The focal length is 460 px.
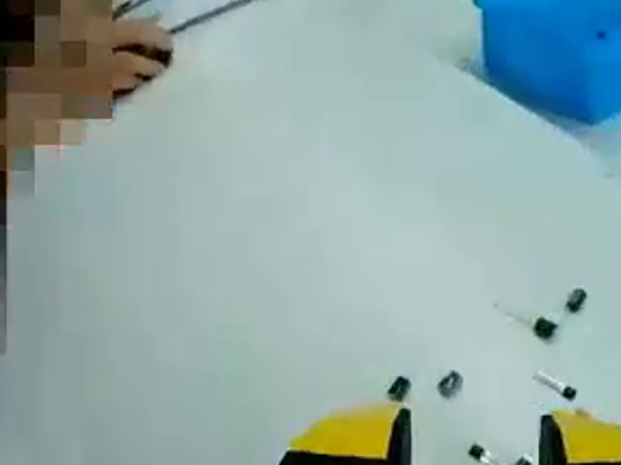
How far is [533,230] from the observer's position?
193mm

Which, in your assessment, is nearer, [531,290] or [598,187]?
[531,290]

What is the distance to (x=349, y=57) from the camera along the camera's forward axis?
1.168ft

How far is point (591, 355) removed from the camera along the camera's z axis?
146 millimetres

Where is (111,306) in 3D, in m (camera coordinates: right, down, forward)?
(-0.117, 0.041, 0.242)

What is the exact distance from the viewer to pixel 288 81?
0.352 metres

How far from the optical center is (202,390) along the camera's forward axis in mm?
191

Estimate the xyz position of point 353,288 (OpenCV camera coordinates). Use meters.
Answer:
(0.019, 0.025, 0.203)

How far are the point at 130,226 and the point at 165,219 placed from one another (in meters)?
0.029

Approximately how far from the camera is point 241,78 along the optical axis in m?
0.379

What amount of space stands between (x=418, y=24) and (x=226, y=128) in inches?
7.67

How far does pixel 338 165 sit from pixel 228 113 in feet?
0.410

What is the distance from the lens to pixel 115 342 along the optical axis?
0.734 feet

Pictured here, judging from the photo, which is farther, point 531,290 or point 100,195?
point 100,195

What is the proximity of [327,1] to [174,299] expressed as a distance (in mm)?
381

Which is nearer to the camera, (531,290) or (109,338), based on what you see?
(531,290)

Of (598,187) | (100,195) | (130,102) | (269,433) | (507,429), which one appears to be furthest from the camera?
(130,102)

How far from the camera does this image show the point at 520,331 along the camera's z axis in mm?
164

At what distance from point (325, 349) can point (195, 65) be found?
1.132 feet

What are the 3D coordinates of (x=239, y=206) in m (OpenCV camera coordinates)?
(-0.042, -0.014, 0.264)

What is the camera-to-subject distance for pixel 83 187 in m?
0.339

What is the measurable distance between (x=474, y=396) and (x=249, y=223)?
0.487 feet

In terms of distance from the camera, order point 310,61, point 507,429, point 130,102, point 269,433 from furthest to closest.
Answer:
1. point 130,102
2. point 310,61
3. point 269,433
4. point 507,429
